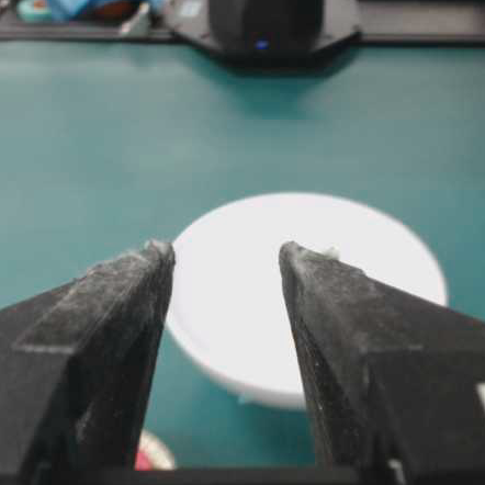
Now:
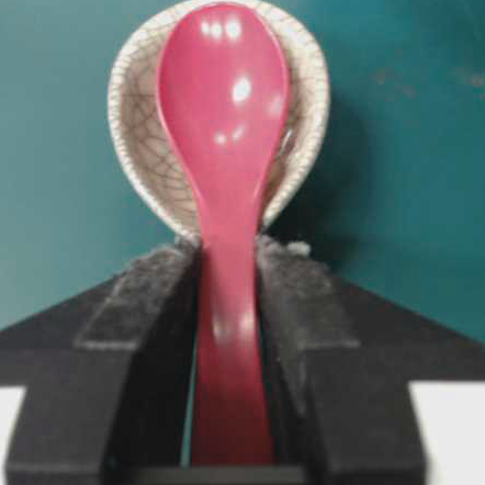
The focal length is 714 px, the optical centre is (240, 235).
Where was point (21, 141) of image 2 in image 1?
out of view
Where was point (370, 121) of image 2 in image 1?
out of view
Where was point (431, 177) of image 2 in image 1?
out of view
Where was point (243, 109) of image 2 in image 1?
out of view
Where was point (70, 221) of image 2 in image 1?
out of view
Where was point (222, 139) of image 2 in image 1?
out of view
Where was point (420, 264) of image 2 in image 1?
out of view
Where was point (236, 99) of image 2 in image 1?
out of view
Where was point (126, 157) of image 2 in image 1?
out of view
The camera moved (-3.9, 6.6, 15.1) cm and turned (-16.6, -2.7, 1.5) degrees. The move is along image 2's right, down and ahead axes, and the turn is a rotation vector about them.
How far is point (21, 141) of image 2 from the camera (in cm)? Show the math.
Match in image 1: out of view, so can't triangulate
Depth ≈ 22.2 cm
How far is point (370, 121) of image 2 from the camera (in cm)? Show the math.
Match in image 1: out of view, so can't triangulate
Depth ≈ 22.2 cm
